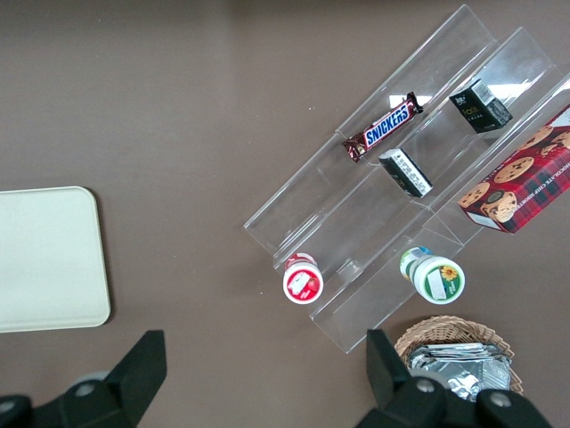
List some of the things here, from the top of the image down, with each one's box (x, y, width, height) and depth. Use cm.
1. clear acrylic stepped rack: [245, 5, 317, 347]; 62.1 cm
2. small black box: [450, 79, 63, 54]; 45.9 cm
3. chocolate candy bar: [342, 92, 81, 70]; 52.7 cm
4. chocolate candy bar: [379, 149, 54, 49]; 46.0 cm
5. white cup with red lid: [283, 253, 40, 52]; 43.2 cm
6. wicker basket: [395, 316, 129, 79]; 62.2 cm

